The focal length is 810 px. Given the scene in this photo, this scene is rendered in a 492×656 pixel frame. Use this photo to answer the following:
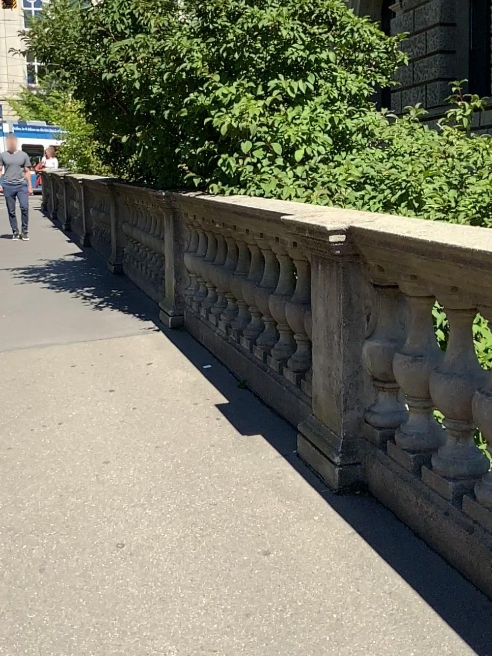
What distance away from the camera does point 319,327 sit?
3.37 meters

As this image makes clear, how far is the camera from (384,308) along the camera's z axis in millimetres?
3185

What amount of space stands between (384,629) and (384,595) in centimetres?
17

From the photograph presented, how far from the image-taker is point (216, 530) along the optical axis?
2.96 m

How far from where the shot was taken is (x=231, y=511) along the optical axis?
3.11 meters

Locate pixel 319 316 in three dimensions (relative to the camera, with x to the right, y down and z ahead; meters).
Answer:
(0.30, -0.05, 3.36)

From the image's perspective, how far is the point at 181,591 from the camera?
257 centimetres

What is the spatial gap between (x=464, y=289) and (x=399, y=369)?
51cm

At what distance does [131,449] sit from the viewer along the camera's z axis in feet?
12.4

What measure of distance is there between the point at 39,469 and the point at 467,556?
188cm

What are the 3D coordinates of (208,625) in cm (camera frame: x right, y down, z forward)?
(-11, 85, 239)

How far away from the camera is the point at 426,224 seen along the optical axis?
2.62 metres

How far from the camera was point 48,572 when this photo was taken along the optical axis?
2705 mm

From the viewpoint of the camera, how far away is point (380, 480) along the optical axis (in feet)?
10.2

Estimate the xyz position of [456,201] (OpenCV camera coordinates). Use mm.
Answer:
(1221, -733, 4740)
